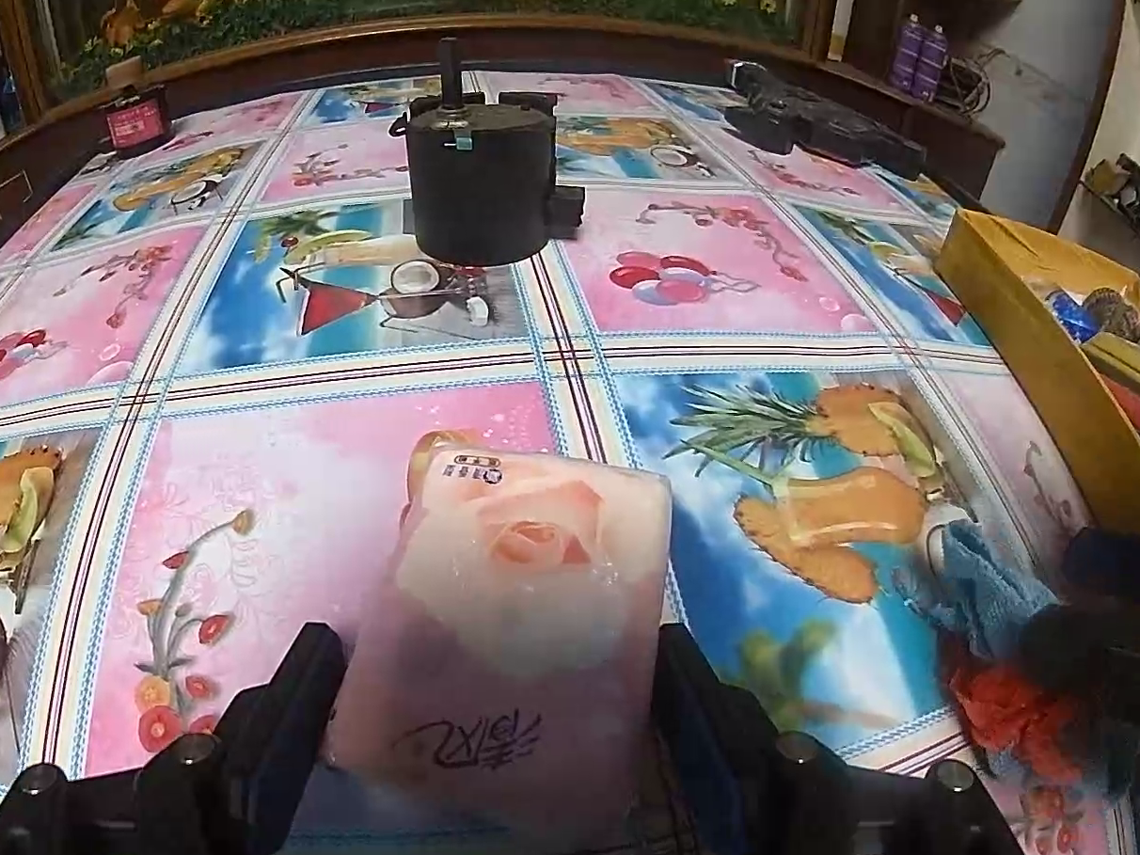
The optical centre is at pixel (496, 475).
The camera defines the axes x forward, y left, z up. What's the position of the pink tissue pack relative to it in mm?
[107, -6, -20]

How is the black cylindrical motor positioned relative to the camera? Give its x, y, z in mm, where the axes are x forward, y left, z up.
[190, 6, 111]

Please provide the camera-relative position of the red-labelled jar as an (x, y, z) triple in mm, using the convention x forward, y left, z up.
[346, 302, 304]

